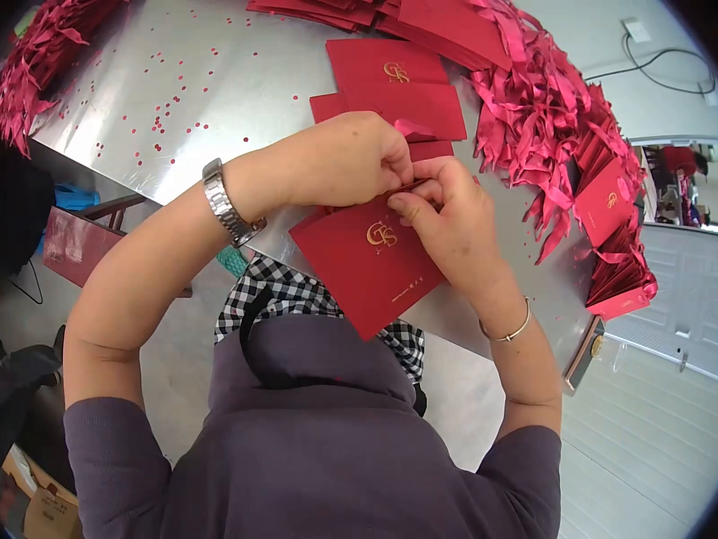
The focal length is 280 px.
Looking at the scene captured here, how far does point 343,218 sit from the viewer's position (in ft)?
0.780

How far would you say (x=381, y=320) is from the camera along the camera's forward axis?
28.3cm

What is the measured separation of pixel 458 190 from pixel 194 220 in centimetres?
17.7

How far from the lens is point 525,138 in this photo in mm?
271

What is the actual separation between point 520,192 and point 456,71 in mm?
187

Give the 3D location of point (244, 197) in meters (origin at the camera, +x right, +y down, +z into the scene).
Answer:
(-0.065, -0.042, 0.143)

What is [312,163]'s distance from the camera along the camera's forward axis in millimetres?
147

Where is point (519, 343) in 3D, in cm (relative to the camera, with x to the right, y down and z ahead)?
(15.6, 7.0, 22.7)

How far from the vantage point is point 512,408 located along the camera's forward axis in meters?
0.264

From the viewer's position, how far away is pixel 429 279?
0.963 feet

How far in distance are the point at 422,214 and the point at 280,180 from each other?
0.387ft

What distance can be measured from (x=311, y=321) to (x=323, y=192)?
0.234m

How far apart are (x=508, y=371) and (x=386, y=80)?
34.4 cm

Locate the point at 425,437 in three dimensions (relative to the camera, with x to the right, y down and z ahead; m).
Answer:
(0.060, 0.145, 0.202)

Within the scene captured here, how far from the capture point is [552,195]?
12.85 inches

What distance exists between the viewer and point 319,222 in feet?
0.755

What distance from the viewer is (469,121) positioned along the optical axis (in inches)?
11.75

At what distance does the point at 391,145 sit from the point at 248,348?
27.9 cm
